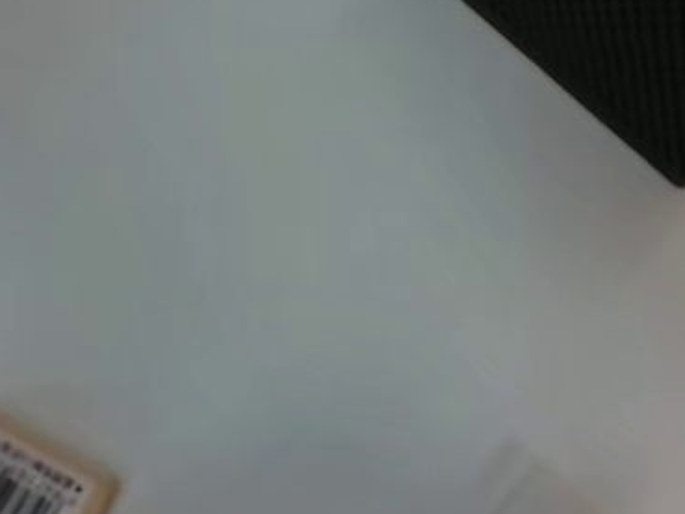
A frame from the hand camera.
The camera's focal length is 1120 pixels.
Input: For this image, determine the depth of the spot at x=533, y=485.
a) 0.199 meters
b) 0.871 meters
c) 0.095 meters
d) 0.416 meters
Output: a) 0.199 meters
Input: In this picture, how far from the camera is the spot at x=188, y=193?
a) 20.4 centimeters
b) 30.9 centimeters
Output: a) 20.4 centimeters
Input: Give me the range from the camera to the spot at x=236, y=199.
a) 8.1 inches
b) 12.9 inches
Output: a) 8.1 inches
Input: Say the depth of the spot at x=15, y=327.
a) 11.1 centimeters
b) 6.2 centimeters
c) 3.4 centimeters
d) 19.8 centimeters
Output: d) 19.8 centimeters
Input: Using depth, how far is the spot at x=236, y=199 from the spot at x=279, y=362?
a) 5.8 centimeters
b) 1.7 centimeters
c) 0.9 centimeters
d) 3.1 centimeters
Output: d) 3.1 centimeters
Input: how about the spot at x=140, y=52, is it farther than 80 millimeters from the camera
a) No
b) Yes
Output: b) Yes
